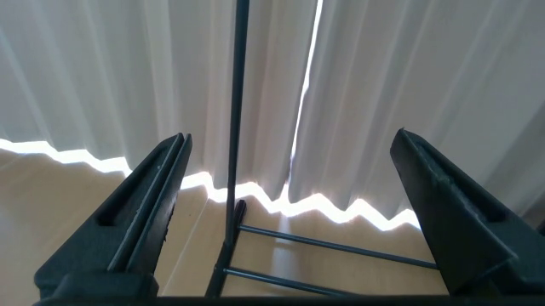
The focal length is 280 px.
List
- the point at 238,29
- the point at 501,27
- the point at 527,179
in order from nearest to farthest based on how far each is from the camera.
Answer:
the point at 238,29
the point at 501,27
the point at 527,179

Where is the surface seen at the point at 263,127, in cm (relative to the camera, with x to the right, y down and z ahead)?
(-1.2, -6.9, 91.9)

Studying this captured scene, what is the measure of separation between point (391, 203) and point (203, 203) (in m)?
0.659

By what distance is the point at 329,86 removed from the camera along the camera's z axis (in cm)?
78.1

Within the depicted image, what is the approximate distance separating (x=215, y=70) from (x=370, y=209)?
724mm

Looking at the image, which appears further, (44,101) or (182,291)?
(44,101)

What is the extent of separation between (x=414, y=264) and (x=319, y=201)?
1.194 feet

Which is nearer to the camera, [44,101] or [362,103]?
[362,103]

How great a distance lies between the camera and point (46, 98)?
39.45 inches

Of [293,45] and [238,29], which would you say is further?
[293,45]

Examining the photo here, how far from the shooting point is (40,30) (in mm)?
850

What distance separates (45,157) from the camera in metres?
1.126

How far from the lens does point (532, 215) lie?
2.931 feet

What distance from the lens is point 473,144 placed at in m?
0.799

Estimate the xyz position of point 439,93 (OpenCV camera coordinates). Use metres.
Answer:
(0.456, -0.141, 0.722)

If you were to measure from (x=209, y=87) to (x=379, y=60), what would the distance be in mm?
496

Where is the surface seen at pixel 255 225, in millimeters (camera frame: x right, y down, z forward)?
(-42, 269, 946)

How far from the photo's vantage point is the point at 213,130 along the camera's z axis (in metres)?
0.925

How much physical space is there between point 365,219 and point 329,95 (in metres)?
0.496

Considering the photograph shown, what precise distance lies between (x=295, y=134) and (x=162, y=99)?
45.8 cm

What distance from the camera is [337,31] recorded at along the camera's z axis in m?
0.691

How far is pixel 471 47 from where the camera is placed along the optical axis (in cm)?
64.4

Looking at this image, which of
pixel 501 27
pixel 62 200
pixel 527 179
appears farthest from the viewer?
pixel 62 200
